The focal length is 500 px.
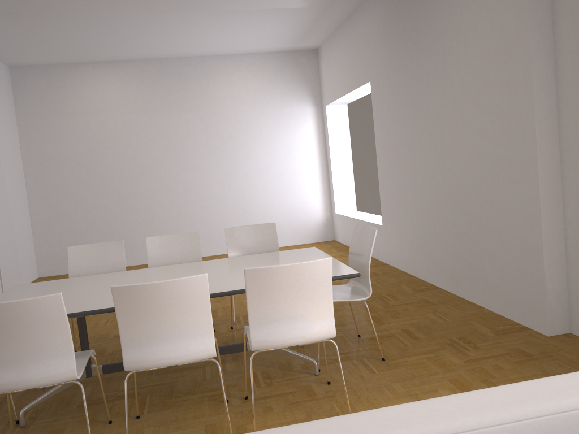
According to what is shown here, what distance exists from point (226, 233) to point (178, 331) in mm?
2024

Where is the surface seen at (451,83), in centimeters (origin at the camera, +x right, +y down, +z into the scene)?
(150, -113, 463)

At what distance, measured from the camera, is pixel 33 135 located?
829 cm

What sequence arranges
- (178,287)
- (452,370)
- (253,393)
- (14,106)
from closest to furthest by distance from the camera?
(178,287) → (253,393) → (452,370) → (14,106)

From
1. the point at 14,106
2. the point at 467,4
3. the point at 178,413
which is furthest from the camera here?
the point at 14,106

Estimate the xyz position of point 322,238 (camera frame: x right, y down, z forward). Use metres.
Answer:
(0.60, 0.60, 9.30)

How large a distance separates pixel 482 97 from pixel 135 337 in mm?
3285

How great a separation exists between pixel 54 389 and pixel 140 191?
5694 millimetres

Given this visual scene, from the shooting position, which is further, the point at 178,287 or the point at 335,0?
the point at 335,0

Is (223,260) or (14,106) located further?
(14,106)

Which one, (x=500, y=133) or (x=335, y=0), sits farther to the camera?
(x=335, y=0)

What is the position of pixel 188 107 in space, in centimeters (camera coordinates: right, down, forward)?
(-176, -172, 872)

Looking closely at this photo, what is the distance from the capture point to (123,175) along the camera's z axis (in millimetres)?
8588

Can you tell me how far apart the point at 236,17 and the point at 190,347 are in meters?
5.28

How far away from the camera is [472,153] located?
4406 mm

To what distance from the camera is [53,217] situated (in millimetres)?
8420

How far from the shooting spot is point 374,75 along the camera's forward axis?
21.3 ft

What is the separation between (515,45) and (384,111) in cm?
266

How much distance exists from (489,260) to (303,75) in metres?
5.70

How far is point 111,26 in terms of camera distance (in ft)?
21.7

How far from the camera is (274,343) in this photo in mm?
2686

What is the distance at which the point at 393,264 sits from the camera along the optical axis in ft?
21.5

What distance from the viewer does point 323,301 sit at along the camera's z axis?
8.96 ft
